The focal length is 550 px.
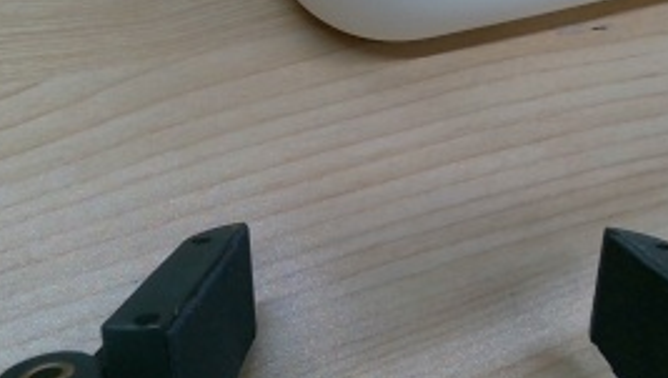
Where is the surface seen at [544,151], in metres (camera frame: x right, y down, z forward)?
(0.053, -0.009, 0.134)

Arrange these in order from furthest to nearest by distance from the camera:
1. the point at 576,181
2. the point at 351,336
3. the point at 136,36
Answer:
the point at 136,36, the point at 576,181, the point at 351,336

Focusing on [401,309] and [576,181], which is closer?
[401,309]

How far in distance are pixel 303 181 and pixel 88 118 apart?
0.054 meters

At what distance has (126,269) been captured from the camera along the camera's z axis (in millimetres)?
112

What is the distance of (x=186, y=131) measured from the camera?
0.133 m

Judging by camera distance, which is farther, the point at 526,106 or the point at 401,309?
the point at 526,106

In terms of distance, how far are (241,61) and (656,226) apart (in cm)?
11.1

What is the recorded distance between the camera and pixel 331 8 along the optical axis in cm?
13.8

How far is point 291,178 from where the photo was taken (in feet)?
0.414

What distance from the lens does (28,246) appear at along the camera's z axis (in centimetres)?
11.5

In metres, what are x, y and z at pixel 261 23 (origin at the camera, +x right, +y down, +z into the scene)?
(-0.020, -0.045, 0.156)

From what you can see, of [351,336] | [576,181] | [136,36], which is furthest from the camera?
[136,36]

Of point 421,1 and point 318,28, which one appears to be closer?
point 421,1

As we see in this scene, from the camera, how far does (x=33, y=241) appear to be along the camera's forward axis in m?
0.115

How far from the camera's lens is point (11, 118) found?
13.3 cm

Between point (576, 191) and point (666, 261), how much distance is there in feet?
0.173

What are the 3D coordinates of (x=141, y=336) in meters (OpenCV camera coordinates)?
(-0.022, 0.017, 0.063)

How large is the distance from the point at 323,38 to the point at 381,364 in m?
0.092

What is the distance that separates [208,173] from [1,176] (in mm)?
44

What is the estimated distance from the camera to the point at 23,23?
15.2 cm

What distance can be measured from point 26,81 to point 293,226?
7.8cm

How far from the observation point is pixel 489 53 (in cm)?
15.3
